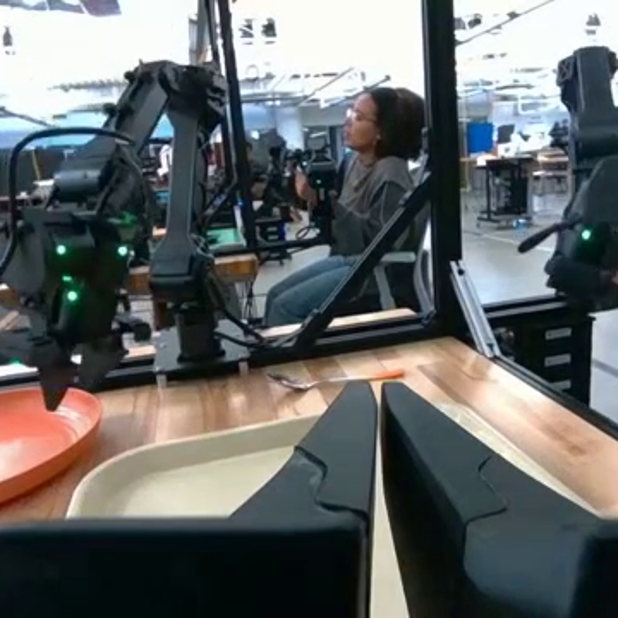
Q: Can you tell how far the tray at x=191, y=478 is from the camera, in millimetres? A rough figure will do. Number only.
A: 502
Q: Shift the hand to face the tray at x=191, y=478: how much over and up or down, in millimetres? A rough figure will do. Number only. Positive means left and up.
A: (144, -256)
